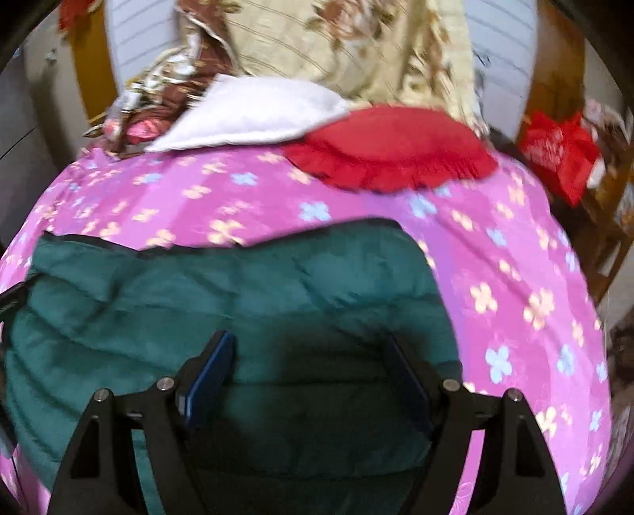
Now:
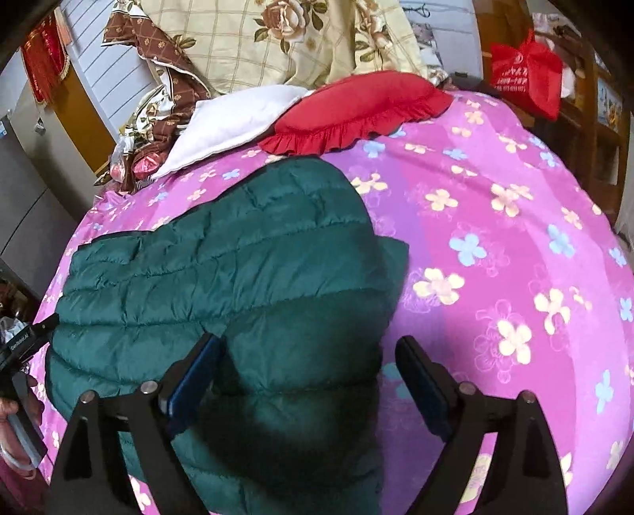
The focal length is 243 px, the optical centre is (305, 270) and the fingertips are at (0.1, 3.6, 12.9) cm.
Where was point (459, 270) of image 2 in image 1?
[488, 386]
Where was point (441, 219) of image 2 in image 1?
[481, 323]
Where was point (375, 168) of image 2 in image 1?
[421, 233]
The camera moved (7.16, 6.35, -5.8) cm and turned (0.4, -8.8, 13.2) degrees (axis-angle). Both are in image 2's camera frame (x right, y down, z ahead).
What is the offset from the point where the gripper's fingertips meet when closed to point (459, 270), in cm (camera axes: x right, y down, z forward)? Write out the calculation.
Same point in image 1: (488, 386)
Lens distortion: too large to triangulate
Estimated depth ≈ 18.3 cm
Right of the camera ≈ 13.6 cm
Down from the camera ≈ 0.0 cm
Offset = (right, down, depth) − fingertips = (13.6, 0.0, 18.3) − (0.1, 3.6, 12.9) = (13.5, -3.6, 5.4) cm
Between the fingers? no
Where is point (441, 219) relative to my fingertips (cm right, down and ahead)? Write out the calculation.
Same point in image 1: (481, 323)
Lens distortion: too large to triangulate
Estimated depth ≈ 22.2 cm
Right of the camera ≈ 14.2 cm
Down from the camera ≈ -5.4 cm
Offset = (right, down, depth) − fingertips = (14.2, -5.4, 22.2) − (0.1, 3.6, 12.9) = (14.1, -9.0, 9.3) cm
Between the fingers? no
